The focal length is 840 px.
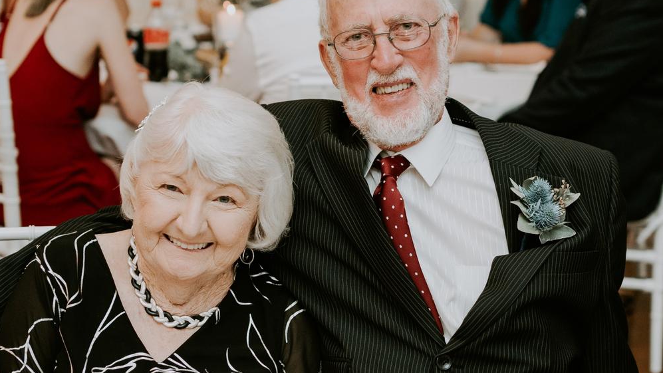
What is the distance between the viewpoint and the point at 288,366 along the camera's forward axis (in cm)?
153

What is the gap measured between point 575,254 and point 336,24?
65 centimetres

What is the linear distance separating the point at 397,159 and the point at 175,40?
2.14 m

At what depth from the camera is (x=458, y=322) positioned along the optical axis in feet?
5.26

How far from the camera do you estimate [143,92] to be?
3.10 m

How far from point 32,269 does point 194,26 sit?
3289 mm

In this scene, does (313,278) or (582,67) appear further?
(582,67)

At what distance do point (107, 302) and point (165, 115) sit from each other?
1.18ft

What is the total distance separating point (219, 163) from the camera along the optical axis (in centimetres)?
145

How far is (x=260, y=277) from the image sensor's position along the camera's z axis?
1.62m

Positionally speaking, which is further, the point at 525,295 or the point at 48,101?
the point at 48,101

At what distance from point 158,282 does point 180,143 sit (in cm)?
27

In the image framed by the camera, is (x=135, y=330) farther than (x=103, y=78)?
No

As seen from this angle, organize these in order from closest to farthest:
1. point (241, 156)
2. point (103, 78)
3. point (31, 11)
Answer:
point (241, 156)
point (31, 11)
point (103, 78)

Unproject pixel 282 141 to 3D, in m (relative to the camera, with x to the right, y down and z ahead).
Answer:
(-0.09, -0.08, 1.57)

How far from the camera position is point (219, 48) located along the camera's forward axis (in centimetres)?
356

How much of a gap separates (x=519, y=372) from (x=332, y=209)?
1.51ft

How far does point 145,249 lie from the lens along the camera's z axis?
1518 mm

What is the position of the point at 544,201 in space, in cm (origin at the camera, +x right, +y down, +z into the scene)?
(39, 3, 154)

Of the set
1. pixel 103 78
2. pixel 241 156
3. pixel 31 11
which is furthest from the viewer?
pixel 103 78

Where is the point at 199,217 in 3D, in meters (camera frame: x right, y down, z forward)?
(-0.23, 0.05, 1.46)

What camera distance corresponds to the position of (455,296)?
1619 millimetres

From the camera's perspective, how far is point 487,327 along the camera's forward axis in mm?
1517
